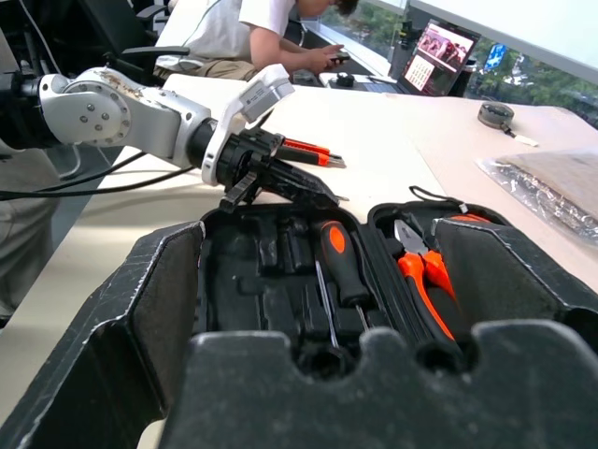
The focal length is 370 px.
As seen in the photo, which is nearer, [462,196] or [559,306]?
[559,306]

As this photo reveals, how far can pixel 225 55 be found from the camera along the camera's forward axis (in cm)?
110.2

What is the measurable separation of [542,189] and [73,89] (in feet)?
1.572

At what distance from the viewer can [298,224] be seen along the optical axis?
0.317 metres

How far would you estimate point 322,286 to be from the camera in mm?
270

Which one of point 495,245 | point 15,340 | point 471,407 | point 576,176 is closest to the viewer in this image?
point 471,407

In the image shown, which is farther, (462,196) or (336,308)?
(462,196)

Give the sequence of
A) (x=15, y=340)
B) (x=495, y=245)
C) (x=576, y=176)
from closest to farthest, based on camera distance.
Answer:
(x=495, y=245) < (x=15, y=340) < (x=576, y=176)

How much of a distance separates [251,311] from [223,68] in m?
0.964

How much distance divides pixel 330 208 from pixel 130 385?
27.8 cm

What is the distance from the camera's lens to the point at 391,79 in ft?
3.679

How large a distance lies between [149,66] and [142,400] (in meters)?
1.208

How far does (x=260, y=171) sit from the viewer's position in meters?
0.318

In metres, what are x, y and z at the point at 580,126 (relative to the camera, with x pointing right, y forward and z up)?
(0.530, 0.677, 0.174)

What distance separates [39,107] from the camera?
0.927ft

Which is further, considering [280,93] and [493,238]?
[280,93]

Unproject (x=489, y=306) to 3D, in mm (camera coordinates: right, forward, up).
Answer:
(41, 77, -18)

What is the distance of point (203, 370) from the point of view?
4.5 centimetres

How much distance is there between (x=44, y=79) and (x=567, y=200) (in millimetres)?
514

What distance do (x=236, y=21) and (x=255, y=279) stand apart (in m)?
1.016

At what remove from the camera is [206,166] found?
0.311 m

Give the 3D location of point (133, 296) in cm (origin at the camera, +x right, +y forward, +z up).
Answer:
(-2.6, 6.0, -1.2)

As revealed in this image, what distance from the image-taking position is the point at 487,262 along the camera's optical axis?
0.077m
